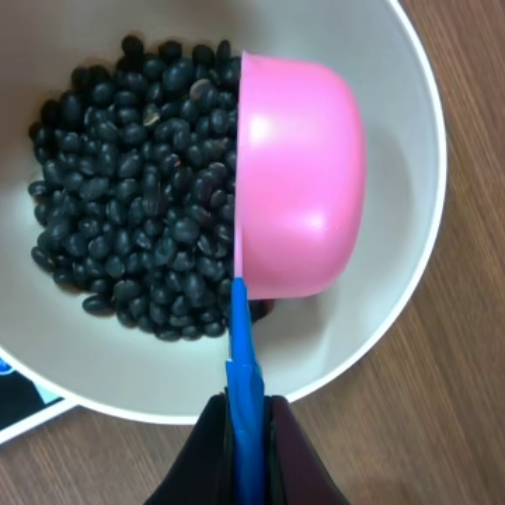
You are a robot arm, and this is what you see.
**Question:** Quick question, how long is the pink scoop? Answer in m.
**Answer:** 0.073 metres

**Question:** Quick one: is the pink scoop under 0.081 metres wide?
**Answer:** yes

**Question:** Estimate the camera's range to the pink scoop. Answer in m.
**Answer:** 0.128 metres

